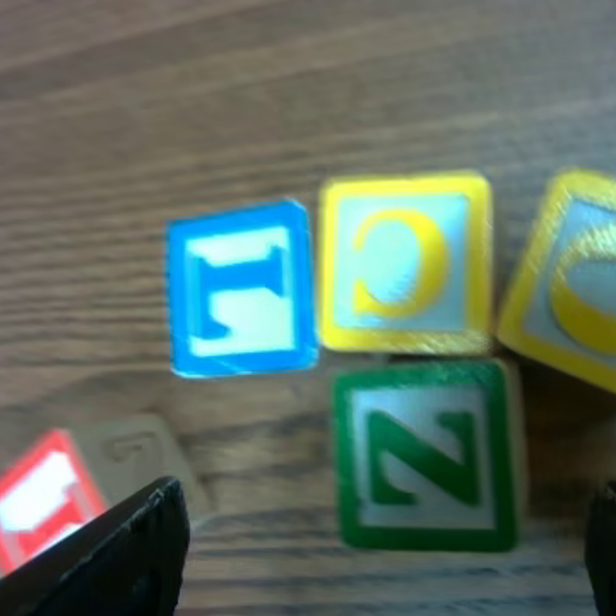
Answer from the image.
To avoid the blue block @ (242, 315), the gripper should sidestep right.
The way the green block @ (428, 420) must go, vertically in the frame, to land at the blue block @ (242, 315) is up.
Answer: to be horizontally centred in the photo, the green block @ (428, 420) moves left.
